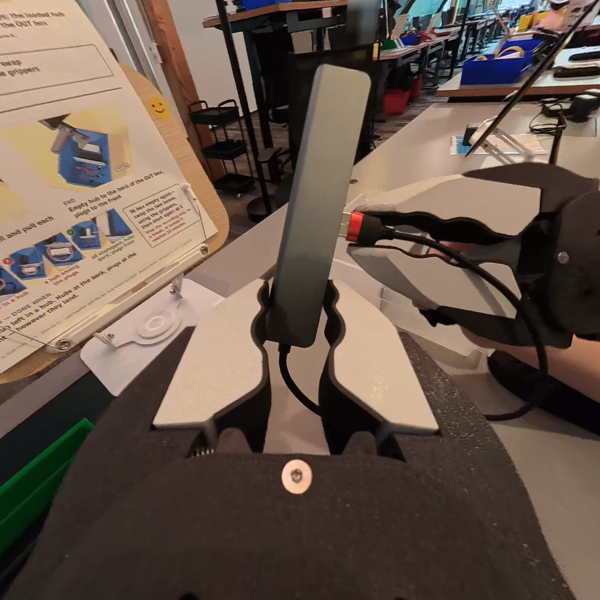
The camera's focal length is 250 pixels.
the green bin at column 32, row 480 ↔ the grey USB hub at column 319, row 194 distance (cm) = 34
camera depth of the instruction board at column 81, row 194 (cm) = 27
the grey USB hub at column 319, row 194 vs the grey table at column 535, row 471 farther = grey table
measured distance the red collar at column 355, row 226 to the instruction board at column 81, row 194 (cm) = 31
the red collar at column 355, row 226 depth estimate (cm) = 13
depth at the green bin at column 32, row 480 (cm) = 22
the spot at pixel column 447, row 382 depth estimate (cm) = 7
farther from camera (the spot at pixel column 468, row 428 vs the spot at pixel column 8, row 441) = spot at pixel column 8, row 441
